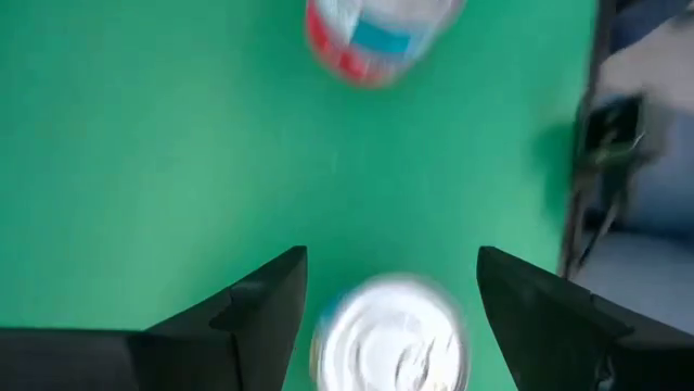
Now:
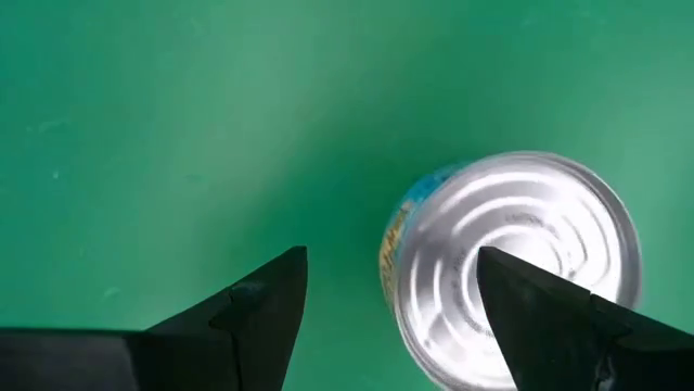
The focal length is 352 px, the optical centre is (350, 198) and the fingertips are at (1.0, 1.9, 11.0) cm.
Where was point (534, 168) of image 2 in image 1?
[406, 289]
